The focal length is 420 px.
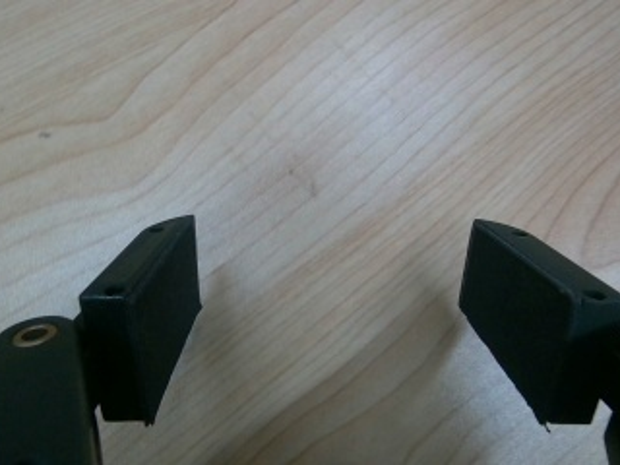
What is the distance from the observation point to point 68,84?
0.422 feet

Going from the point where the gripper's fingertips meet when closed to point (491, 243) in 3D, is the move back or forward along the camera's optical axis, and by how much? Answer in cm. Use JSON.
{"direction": "back", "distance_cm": 3.0}

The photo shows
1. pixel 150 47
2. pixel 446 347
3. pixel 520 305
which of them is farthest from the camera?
pixel 150 47

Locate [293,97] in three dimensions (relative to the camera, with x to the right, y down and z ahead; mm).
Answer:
(-5, -41, 129)

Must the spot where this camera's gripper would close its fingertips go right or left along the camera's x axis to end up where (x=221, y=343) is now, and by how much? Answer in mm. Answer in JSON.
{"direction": "left", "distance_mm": 27}

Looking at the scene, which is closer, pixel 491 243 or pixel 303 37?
pixel 491 243

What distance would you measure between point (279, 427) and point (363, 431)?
20 mm

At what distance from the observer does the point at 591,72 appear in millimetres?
136

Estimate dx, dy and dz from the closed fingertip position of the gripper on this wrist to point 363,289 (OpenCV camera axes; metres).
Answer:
(0.009, 0.007, -0.003)

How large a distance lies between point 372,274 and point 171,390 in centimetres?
5.9

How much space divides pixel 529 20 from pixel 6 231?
0.175m

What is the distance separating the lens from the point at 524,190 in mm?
122

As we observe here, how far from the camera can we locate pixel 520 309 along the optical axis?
77 mm

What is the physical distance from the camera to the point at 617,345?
67 mm

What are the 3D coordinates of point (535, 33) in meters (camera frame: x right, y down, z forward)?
(0.074, -0.065, 0.141)

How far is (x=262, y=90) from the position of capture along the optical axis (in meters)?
0.130

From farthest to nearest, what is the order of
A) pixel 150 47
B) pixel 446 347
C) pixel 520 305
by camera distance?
1. pixel 150 47
2. pixel 446 347
3. pixel 520 305

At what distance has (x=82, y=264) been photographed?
11.1 cm

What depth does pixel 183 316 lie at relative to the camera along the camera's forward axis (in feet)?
0.271

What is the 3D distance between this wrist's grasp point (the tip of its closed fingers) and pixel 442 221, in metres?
0.034

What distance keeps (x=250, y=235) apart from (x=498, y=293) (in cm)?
6.3

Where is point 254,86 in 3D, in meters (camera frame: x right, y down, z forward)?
(-0.017, -0.046, 0.130)

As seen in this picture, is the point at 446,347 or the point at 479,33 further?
the point at 479,33

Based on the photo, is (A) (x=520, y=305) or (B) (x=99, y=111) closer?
(A) (x=520, y=305)

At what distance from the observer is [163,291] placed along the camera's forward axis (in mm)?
75

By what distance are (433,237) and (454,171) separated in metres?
0.022

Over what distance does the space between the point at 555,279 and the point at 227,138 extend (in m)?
0.092
